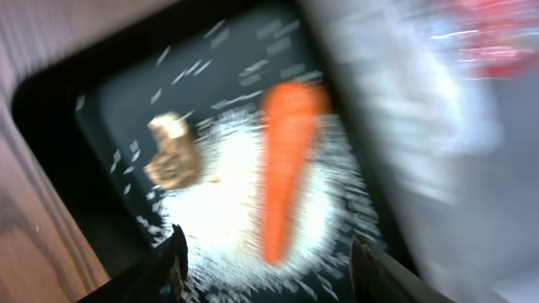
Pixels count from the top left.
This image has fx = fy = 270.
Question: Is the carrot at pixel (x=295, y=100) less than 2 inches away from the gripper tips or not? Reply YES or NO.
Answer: NO

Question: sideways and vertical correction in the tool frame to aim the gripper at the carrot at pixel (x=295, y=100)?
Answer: 0.6 inches right and 1.0 inches up

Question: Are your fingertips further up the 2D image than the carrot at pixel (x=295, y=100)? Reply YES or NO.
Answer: NO

